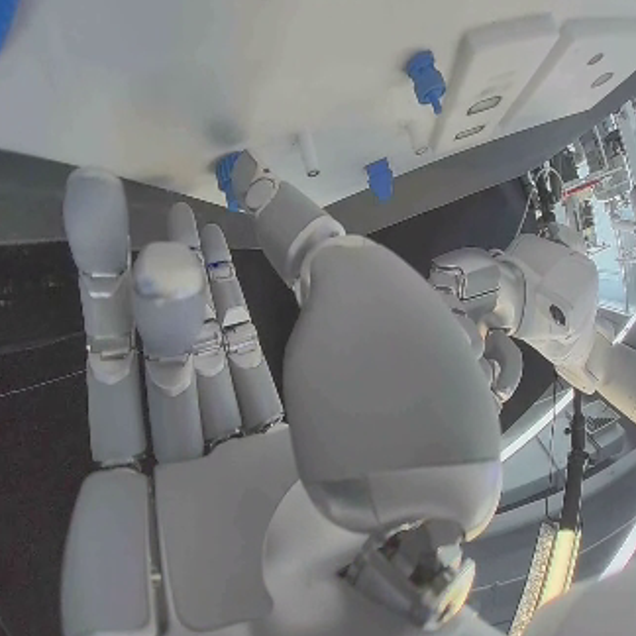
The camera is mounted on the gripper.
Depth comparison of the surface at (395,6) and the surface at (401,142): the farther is the surface at (401,142).
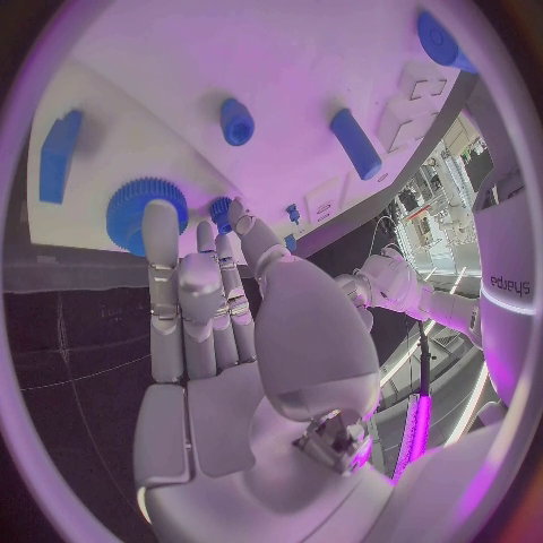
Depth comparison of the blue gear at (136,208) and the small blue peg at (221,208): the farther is the small blue peg.
